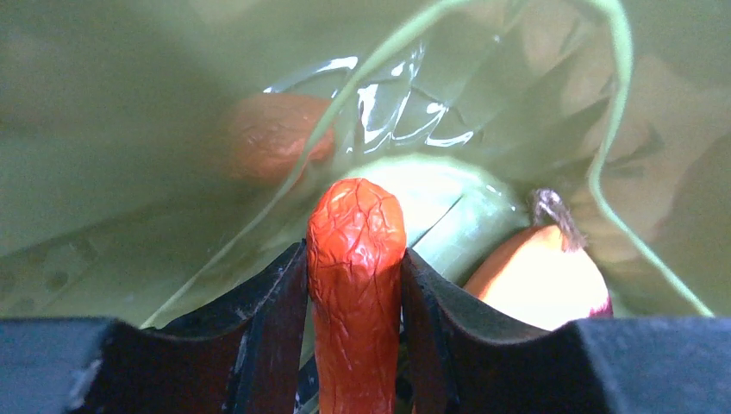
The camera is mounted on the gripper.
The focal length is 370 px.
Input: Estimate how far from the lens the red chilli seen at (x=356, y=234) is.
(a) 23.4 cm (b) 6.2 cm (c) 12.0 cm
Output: (c) 12.0 cm
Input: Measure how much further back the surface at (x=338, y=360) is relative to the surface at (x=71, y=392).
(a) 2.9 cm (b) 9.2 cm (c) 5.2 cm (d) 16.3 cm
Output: (b) 9.2 cm
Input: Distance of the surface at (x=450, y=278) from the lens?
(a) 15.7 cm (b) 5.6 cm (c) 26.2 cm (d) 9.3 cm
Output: (a) 15.7 cm
